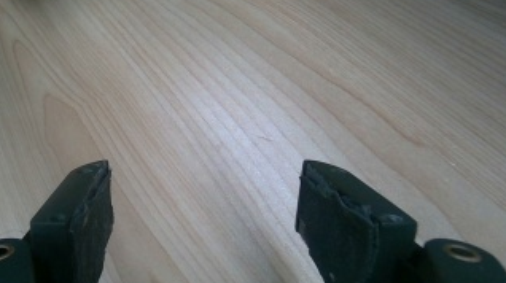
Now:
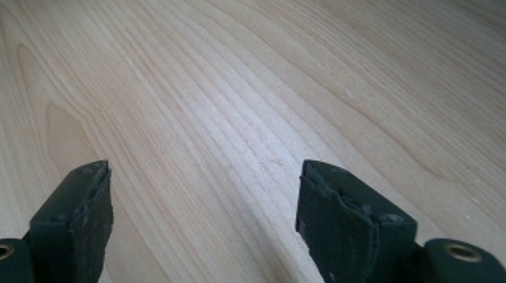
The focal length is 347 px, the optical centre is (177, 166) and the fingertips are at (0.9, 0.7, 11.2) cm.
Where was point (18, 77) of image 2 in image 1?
[14, 70]
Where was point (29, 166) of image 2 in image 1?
[27, 153]
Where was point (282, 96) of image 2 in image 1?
[268, 76]
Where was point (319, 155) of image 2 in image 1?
[305, 129]
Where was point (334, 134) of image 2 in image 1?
[319, 109]
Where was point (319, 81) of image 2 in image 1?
[303, 62]
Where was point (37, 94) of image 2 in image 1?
[33, 86]
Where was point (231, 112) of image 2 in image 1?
[221, 94]
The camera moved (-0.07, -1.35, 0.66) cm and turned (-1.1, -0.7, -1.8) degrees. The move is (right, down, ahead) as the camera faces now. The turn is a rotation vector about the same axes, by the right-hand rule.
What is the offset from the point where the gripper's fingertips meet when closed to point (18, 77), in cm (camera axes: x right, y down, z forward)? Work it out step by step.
In image 1: (14, 70)
Lens distortion: small
Without the rotation = (14, 70) rotated by (1.1, 0.7, 1.8) degrees = (21, 58)
Parallax in y = 58 - 77 = -19 px
Pixels from centre = 58 - 166 = -108 px
Depth = (focal length * move down - pixels from centre * move ahead) / parallax = (347 * (-1.35) - (-108) * 0.66) / (-19) = (-468.45 - (-71.28)) / (-19) = -397.17 / (-19) = 20.9 cm
Right of the camera = (x - centre x) * depth / focal length = (18 - 177) * 20.9 / 347 = -9.6 cm
Down from the camera = (y - centre y) * depth / focal length = (77 - 166) * 20.9 / 347 = -5.4 cm
Offset = (right, down, depth) - fingertips = (-9.6, -5.4, 20.9) - (0.9, 0.7, 11.2) = (-10.5, -6.1, 9.7) cm
Between the fingers? no
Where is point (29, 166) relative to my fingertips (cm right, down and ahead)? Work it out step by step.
In image 1: (27, 153)
Lens distortion: small
Without the rotation = (27, 153) rotated by (1.1, 0.7, 1.8) degrees = (32, 142)
Parallax in y = 142 - 166 = -24 px
Pixels from centre = 142 - 166 = -24 px
Depth = (focal length * move down - pixels from centre * move ahead) / parallax = (347 * (-1.35) - (-24) * 0.66) / (-24) = (-468.45 - (-15.84)) / (-24) = -452.61 / (-24) = 18.9 cm
Right of the camera = (x - centre x) * depth / focal length = (29 - 177) * 18.9 / 347 = -8.1 cm
Down from the camera = (y - centre y) * depth / focal length = (166 - 166) * 18.9 / 347 = 0.0 cm
Offset = (right, down, depth) - fingertips = (-8.1, 0.0, 18.9) - (0.9, 0.7, 11.2) = (-9.0, -0.7, 7.7) cm
Between the fingers? no
